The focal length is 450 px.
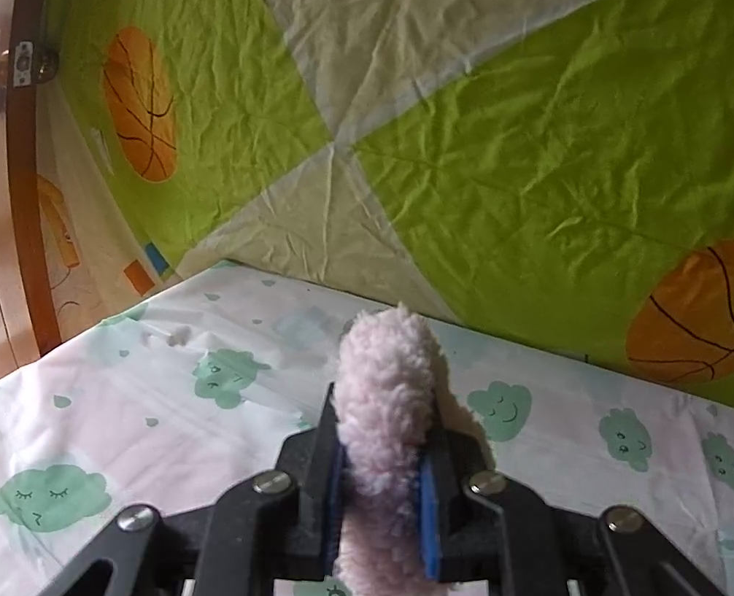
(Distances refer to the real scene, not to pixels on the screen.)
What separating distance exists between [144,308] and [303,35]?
0.819 feet

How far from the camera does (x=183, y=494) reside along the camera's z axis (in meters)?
0.193

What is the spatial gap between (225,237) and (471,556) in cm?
40.2

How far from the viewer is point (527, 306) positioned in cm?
32.2

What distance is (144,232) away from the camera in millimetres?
486

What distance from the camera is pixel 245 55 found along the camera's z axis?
310 mm

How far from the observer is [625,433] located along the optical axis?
10.73 inches

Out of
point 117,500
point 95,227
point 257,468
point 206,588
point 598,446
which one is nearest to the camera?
point 206,588

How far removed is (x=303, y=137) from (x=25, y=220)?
410 millimetres

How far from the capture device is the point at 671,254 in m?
0.252

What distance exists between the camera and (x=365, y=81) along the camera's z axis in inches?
11.23

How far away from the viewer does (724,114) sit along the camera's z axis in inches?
7.80

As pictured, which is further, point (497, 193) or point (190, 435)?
point (497, 193)

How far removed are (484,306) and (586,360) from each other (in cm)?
9.9

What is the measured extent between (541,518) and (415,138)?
267 millimetres

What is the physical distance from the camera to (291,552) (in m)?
0.069

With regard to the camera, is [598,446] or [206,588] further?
[598,446]

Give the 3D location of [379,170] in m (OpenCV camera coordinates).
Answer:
(0.009, -0.092, 0.312)

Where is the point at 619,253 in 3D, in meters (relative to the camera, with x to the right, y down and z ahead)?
(0.172, -0.030, 0.269)

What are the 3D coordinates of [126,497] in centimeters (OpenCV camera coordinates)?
(-11.9, 9.9, 18.2)

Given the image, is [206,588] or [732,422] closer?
[206,588]

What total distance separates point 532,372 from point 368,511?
273 mm

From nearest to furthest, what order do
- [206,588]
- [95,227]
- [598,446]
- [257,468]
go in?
[206,588], [257,468], [598,446], [95,227]
